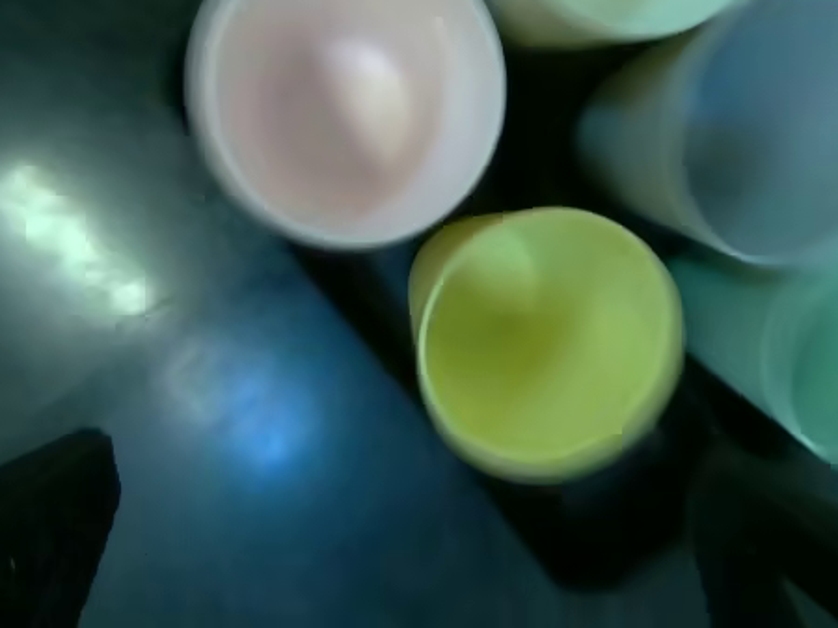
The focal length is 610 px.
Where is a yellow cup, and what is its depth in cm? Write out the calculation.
Location: (596, 323)
Edges: (532, 211), (567, 477)
Span in pixels = √((567 − 532)² + (477 − 211)²) = 268 px
Physical span ≈ 7.9 cm
Distance = focal length × physical span ÷ span in pixels = 610 × 7.9 ÷ 268 = 18.0 cm
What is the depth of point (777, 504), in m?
0.079
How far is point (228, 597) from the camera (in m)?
0.266
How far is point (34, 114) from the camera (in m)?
0.222
